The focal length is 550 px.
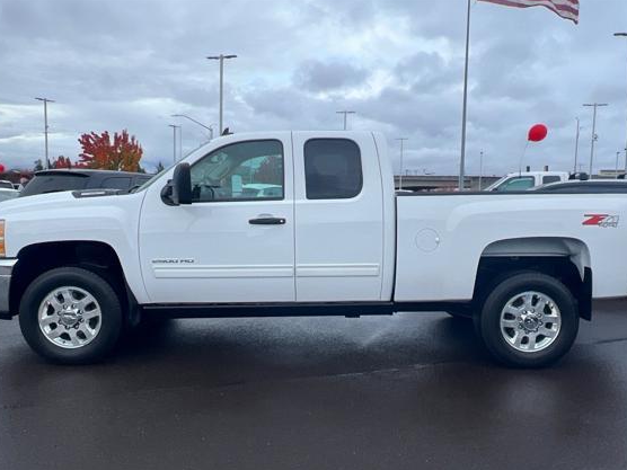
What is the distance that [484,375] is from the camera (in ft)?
15.9

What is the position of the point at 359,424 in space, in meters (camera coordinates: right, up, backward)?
(0.32, -1.33, -3.88)

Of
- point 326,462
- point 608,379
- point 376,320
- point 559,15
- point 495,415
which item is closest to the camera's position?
point 326,462

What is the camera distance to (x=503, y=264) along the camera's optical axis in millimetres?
5138

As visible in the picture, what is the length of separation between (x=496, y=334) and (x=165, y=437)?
2.94 meters

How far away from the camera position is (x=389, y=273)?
15.7ft

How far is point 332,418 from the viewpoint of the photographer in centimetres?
398

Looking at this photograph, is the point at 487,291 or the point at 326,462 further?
the point at 487,291

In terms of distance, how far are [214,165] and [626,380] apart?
406cm

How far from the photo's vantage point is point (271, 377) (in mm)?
4801

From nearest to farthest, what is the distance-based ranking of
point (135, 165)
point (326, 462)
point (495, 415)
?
point (326, 462)
point (495, 415)
point (135, 165)

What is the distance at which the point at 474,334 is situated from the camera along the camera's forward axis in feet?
20.3

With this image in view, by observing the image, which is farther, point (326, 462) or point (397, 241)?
point (397, 241)

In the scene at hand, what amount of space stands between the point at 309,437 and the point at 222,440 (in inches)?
22.5

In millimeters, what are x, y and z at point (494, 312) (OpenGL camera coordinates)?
(1620, -696, -4908)

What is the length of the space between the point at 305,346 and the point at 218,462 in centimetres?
238

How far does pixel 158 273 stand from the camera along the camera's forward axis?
482 cm

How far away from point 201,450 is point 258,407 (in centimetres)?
71

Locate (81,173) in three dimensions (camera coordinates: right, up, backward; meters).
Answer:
(-3.91, 1.05, -9.43)

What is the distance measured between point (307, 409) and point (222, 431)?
667 millimetres

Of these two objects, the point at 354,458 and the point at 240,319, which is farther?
the point at 240,319

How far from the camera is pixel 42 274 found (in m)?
5.04

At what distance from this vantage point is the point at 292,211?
4.74m
